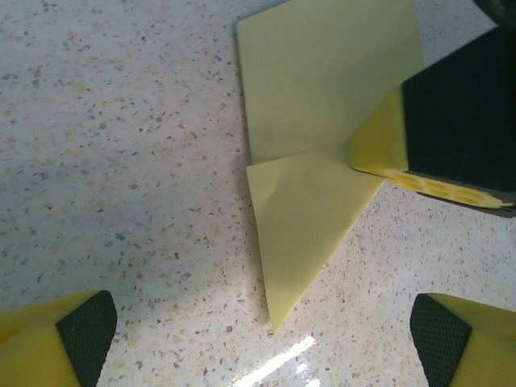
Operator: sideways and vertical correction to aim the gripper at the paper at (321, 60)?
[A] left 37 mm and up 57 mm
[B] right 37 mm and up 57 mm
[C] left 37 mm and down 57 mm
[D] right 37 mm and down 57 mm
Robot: B
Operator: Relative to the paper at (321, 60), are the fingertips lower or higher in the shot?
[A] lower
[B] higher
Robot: A
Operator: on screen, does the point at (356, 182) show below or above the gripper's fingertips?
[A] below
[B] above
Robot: B
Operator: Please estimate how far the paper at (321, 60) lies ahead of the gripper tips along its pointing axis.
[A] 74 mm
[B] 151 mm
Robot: B
